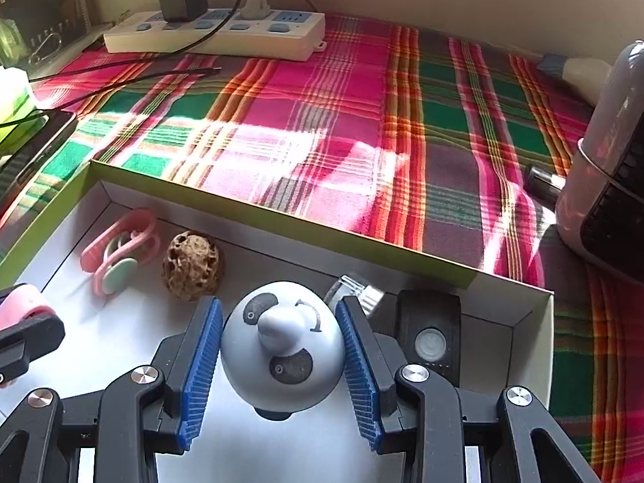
With left and right reversed by mistake, which of the brown wrinkled walnut or the round button near (430, 340) would be picked as 'the one on the left'?

The round button

The round button near (430, 340) would end up on which side, left or right, if the picture were turned through 180°?

Left

To grab the brown wrinkled walnut, should the gripper move toward the left or right side of the image?

Left

